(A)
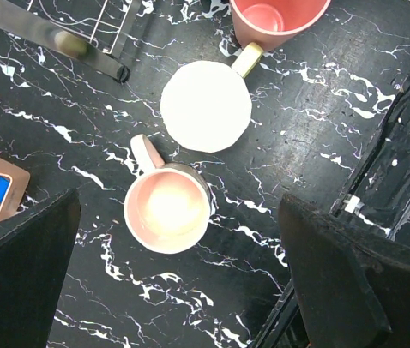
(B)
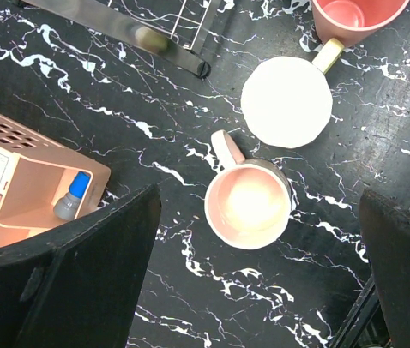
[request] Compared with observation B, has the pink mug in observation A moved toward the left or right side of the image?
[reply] Left.
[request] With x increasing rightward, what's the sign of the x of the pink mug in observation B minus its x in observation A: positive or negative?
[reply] Positive.
